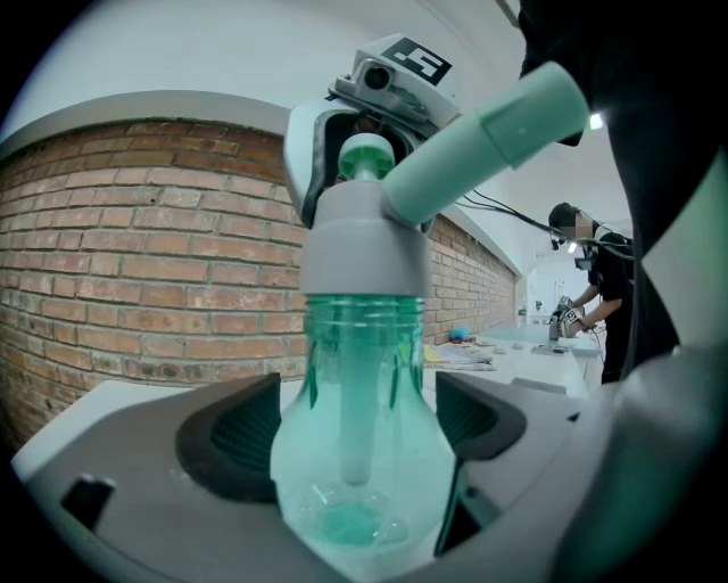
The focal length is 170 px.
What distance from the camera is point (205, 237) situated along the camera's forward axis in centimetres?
30.9

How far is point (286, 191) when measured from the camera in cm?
41.9

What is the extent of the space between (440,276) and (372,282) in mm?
859

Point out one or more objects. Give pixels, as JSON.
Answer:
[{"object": "dip tube", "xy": [356, 420]}, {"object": "person", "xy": [596, 284]}]

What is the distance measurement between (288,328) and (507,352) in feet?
2.816

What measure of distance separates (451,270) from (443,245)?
148mm

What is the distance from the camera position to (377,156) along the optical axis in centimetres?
7.9

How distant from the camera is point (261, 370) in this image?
369mm

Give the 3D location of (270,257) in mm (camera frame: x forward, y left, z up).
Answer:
(397, 228, 84)

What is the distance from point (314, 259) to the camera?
3.48 inches

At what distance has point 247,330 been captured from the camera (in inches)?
14.17

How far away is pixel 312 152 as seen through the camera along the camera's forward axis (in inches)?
3.16

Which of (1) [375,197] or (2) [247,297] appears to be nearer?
(1) [375,197]

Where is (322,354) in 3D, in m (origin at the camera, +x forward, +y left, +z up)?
(0.071, 0.017, -0.027)

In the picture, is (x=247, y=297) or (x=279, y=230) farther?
(x=279, y=230)

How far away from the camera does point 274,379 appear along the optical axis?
0.076 meters

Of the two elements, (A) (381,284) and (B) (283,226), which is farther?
(B) (283,226)

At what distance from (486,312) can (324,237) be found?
1.578 m
